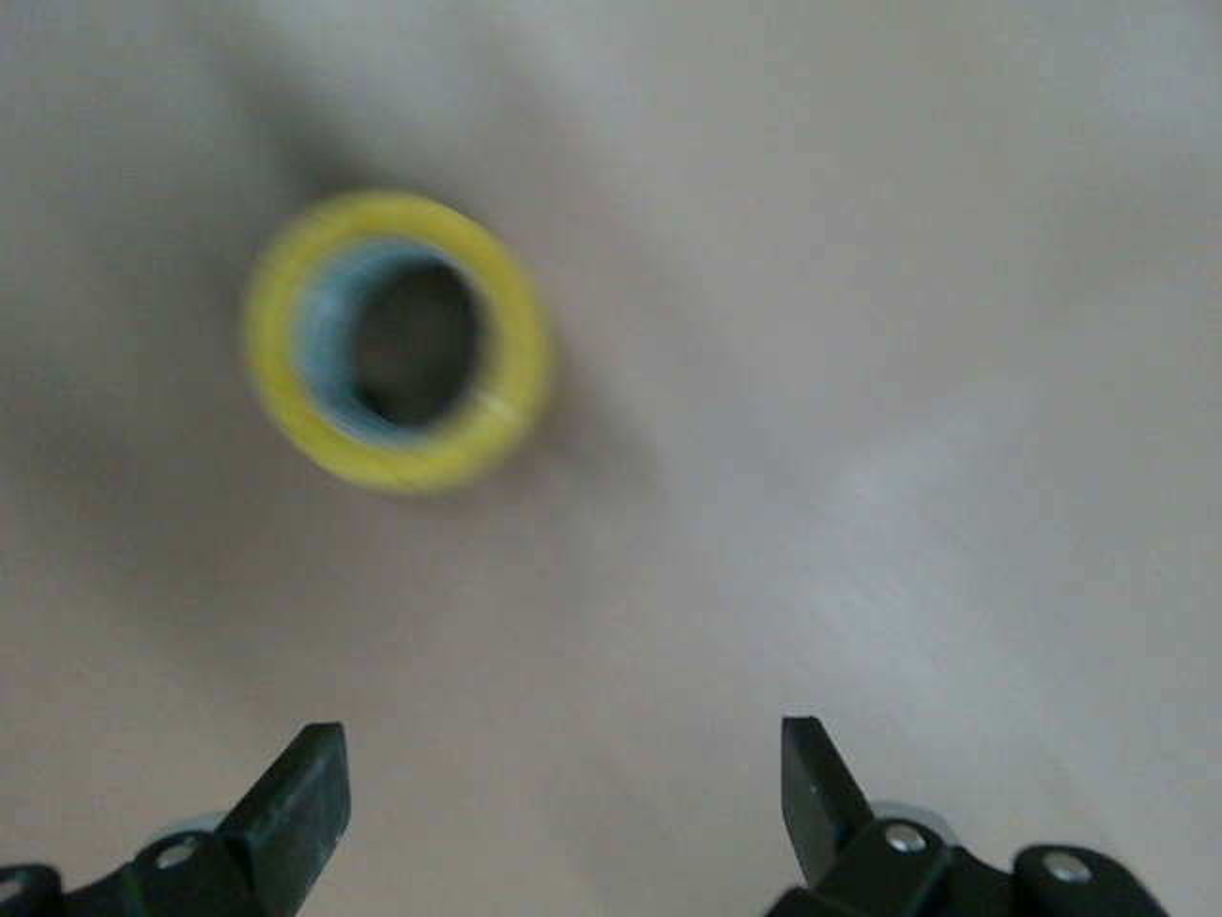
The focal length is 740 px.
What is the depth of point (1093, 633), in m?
0.339
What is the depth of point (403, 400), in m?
0.326
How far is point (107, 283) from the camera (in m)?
0.318
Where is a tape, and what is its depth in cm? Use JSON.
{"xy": [401, 342], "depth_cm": 32.3}
